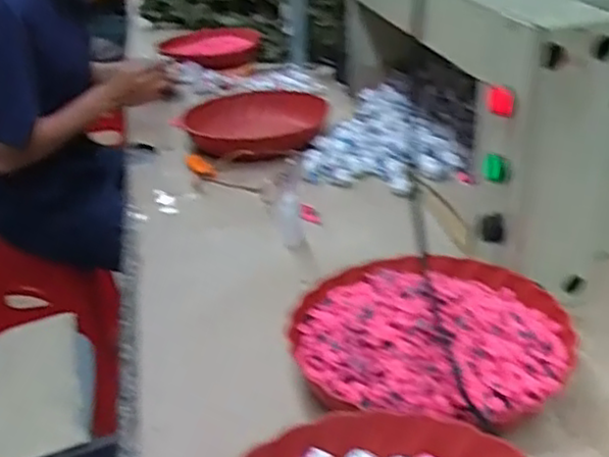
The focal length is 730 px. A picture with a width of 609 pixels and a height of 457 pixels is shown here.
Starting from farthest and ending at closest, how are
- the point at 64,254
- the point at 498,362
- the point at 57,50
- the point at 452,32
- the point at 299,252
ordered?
the point at 64,254, the point at 57,50, the point at 299,252, the point at 452,32, the point at 498,362

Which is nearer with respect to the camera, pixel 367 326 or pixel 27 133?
pixel 367 326

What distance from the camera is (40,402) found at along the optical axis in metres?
1.009

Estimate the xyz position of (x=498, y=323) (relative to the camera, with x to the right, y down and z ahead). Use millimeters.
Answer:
(164, 81, 614)

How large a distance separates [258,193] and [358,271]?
1.044 ft

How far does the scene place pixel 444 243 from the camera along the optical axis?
2.720ft

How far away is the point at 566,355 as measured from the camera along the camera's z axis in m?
0.616

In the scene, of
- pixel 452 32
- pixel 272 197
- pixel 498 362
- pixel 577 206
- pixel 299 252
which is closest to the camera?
pixel 498 362

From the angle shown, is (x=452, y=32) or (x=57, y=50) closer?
(x=452, y=32)

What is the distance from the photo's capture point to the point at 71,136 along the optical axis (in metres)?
1.450

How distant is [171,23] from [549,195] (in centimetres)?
178.4

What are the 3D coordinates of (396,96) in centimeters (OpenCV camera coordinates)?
(15.7, -22.5, 124.3)

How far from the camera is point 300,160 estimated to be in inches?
43.53

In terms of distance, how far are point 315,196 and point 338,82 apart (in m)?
0.554

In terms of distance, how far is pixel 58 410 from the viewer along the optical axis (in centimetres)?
102.3

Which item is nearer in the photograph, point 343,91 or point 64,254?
point 343,91

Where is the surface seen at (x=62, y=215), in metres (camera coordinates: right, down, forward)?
(-0.526, -0.028, 1.588)

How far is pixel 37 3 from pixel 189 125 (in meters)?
0.329

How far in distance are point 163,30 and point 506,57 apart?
1816 mm

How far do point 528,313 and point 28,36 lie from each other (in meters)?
0.958

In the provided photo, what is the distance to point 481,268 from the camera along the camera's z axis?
727 millimetres

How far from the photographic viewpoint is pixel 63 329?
3.683 feet

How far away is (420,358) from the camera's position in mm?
582
